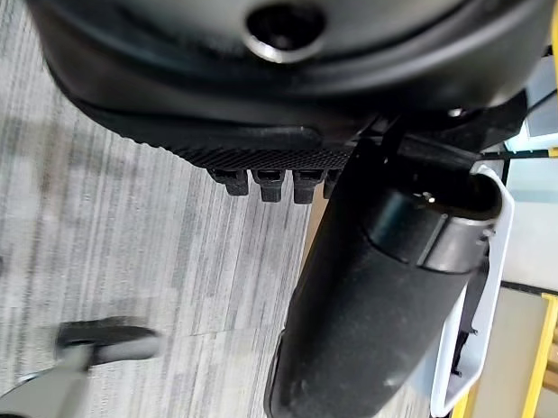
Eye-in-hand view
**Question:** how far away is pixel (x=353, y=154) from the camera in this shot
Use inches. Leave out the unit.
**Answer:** 2.6

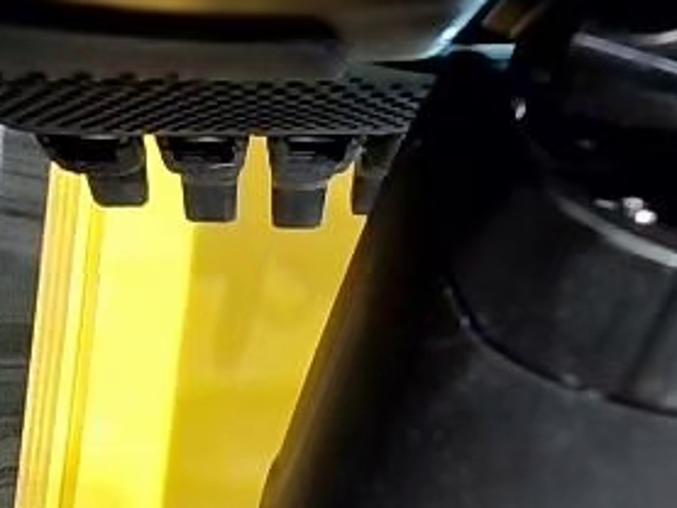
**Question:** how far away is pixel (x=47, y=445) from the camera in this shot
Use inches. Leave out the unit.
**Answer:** 18.3

